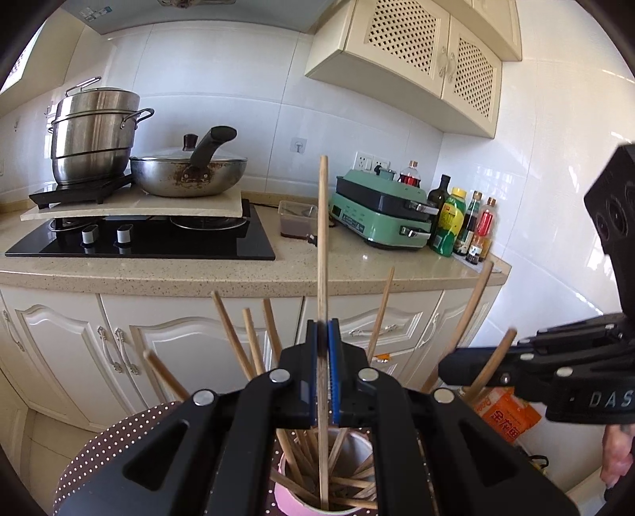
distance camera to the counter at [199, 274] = 0.375 m
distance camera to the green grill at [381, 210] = 0.626 m
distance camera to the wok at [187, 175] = 0.413 m
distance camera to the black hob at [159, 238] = 0.446 m
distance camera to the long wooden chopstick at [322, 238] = 0.133 m
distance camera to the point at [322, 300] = 0.131 m
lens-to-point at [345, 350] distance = 0.097 m
